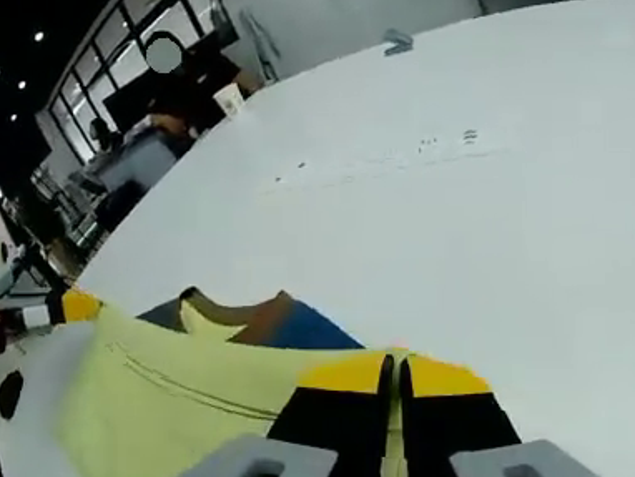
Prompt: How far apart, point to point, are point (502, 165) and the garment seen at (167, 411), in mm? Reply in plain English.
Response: The distance of point (502, 165) from the garment seen at (167, 411) is about 319 mm.

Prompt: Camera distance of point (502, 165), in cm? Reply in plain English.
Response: The estimated depth of point (502, 165) from the camera is 25.2 cm.

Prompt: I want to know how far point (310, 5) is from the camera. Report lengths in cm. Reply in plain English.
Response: The range from the camera to point (310, 5) is 207.2 cm.

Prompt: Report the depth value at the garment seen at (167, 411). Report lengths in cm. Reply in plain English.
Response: Along the camera's viewing axis, the garment seen at (167, 411) is 21.3 cm out.

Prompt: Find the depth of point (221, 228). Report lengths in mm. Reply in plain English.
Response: Seen from the camera, point (221, 228) lies at a depth of 413 mm.

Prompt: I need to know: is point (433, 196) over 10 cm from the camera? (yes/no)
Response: Yes

